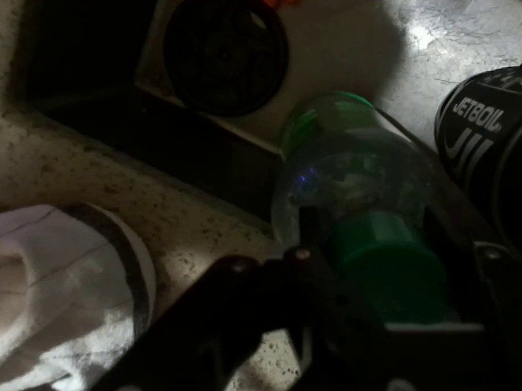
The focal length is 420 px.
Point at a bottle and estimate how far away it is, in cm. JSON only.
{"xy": [355, 173], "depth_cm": 17.8}
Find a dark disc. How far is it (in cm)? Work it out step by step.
Location: (226, 45)
Opposite edges: (163, 51), (288, 51)
Span in pixels = 288 − 163 = 125 px
Physical span ≈ 10.7 cm
Distance = focal length × physical span / span in pixels = 420 × 10.7 / 125 = 36.0 cm
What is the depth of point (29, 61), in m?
0.242
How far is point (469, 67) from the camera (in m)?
0.352
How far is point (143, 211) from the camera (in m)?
0.249
